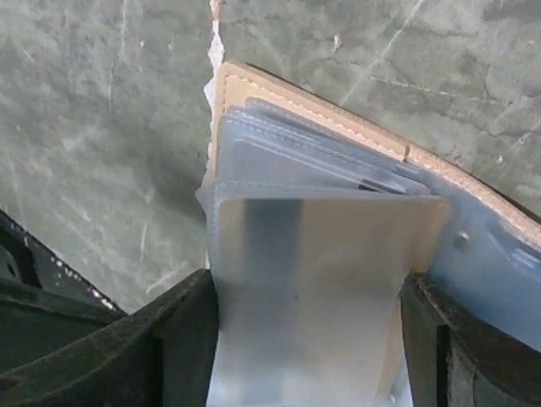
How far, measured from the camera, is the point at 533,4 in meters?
0.100

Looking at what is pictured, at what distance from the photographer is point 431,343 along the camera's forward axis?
104mm

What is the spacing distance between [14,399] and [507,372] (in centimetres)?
6.3

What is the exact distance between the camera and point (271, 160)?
0.162 metres

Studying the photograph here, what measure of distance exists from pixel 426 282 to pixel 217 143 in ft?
0.271

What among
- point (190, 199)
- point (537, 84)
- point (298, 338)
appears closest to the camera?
point (537, 84)

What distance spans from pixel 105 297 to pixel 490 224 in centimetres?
23.5

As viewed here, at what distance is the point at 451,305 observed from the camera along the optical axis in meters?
0.109

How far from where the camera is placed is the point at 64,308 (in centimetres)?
16.1

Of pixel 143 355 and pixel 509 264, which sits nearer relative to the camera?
pixel 143 355

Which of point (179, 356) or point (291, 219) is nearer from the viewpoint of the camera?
point (179, 356)

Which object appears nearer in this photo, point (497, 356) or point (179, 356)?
point (497, 356)

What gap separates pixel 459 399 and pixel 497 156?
0.058 m

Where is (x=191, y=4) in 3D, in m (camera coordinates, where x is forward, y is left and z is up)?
(0.160, 0.022, 0.056)

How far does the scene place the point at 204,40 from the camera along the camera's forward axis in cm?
16.4

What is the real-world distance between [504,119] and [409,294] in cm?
4.6

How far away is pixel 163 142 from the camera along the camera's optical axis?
0.663 feet

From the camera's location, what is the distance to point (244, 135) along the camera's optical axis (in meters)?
0.167

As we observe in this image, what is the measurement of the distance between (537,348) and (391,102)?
69mm

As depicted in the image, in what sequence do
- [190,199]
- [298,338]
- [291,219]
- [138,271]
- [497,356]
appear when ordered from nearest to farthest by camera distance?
[497,356]
[291,219]
[298,338]
[190,199]
[138,271]

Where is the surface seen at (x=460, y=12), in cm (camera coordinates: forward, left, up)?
(11.0, -3.9, 3.9)

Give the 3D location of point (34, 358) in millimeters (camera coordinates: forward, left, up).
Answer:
(176, 71, -47)

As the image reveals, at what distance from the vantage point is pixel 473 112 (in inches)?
4.65
